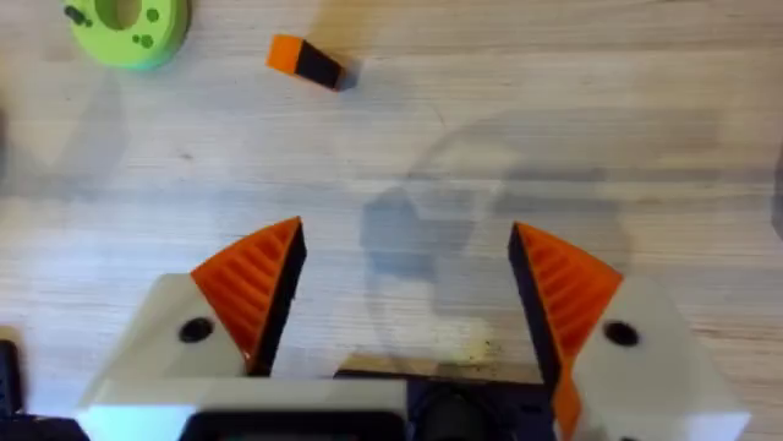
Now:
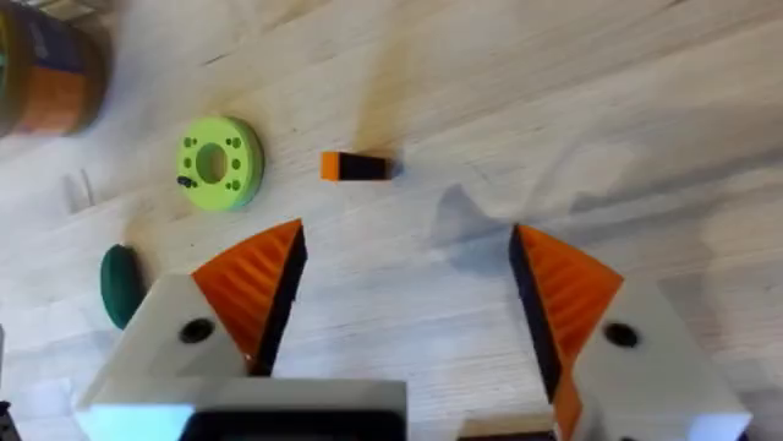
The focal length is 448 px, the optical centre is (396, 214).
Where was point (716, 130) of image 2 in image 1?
[662, 136]
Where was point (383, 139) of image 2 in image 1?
[343, 43]
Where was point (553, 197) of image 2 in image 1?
[501, 158]
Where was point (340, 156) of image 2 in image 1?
[303, 45]
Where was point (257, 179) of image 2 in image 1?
[176, 42]
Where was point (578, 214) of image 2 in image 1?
[516, 182]
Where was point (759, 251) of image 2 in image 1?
[657, 254]
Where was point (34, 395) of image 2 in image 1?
out of view
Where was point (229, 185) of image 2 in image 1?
[137, 39]
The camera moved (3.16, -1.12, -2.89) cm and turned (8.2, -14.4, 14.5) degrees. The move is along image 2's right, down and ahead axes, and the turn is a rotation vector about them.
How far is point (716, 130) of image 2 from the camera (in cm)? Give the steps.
Same point in image 1: (662, 136)
Lens distortion: small
Without the rotation = (662, 136) rotated by (-8.2, 14.4, -14.5) degrees = (805, 101)
Disparity in x = 805 - 716 = 89 px
Pixels from centre = 805 - 396 = 409 px
Depth = (focal length * move right - pixels from centre * move ahead) / disparity = (448 * 3.16 - 409 * (-2.89)) / 89 = (1415.68 - (-1182.01)) / 89 = 2597.69 / 89 = 29.2 cm
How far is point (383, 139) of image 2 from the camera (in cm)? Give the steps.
Same point in image 1: (343, 43)
Lens distortion: small
Without the rotation = (343, 43) rotated by (-8.2, 14.4, -14.5) degrees = (424, 118)
Disparity in x = 424 - 383 = 41 px
Pixels from centre = 424 - 396 = 28 px
Depth = (focal length * move right - pixels from centre * move ahead) / disparity = (448 * 3.16 - 28 * (-2.89)) / 41 = (1415.68 - (-80.92)) / 41 = 1496.6 / 41 = 36.5 cm
